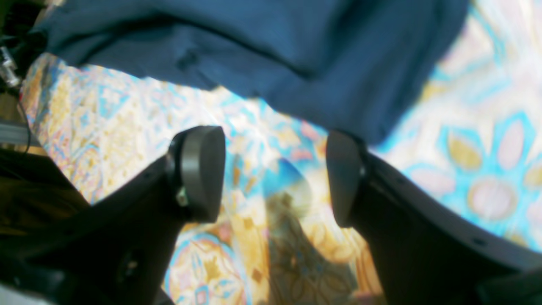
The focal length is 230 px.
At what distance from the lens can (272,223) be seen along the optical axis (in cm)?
14.7

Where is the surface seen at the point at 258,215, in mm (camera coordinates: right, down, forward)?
(-8, 41, 153)

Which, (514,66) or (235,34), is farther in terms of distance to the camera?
(235,34)

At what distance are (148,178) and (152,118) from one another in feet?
0.608

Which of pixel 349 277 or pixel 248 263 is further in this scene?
pixel 248 263

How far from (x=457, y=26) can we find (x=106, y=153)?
0.344m

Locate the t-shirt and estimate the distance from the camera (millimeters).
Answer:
[254, 51], 165 millimeters

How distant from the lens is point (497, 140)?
9.4cm

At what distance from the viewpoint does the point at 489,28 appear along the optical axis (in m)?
0.100

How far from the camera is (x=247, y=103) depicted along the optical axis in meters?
0.170

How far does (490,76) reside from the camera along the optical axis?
0.098m

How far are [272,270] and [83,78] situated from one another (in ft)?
1.333

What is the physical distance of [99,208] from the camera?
0.207 feet

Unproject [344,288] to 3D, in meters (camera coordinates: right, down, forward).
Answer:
(0.038, 0.070, 0.120)

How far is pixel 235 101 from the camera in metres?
0.177

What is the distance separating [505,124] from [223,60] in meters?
0.166

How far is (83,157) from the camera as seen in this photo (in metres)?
0.318

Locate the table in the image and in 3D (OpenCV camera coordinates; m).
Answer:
(465, 148), at (0.084, -0.002, 0.100)

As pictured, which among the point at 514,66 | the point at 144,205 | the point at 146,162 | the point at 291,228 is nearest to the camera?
the point at 144,205
